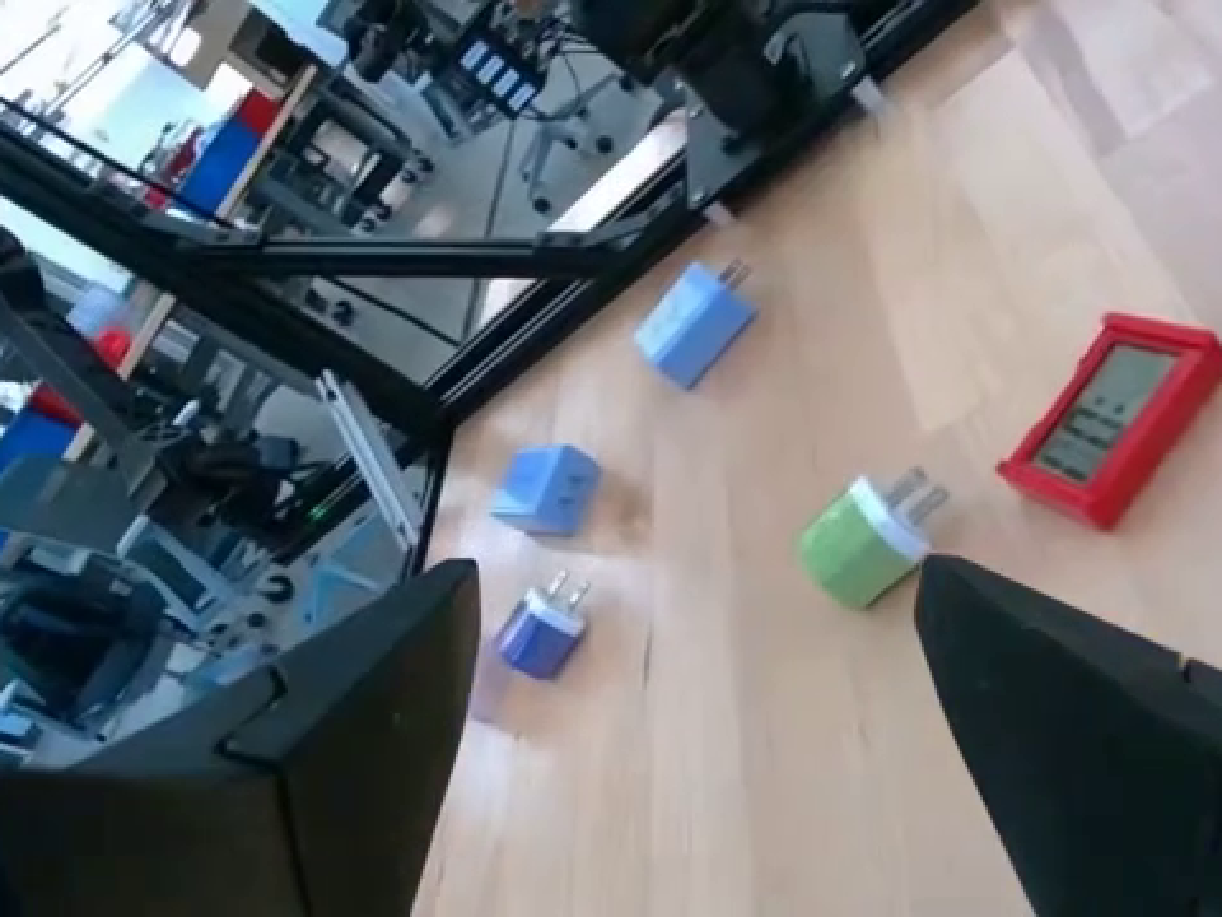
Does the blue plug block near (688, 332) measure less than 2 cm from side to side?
No.
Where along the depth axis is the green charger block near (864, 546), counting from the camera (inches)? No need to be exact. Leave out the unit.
11
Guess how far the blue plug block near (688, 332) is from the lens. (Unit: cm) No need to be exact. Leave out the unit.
43
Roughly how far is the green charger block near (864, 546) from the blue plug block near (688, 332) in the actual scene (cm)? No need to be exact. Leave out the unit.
19
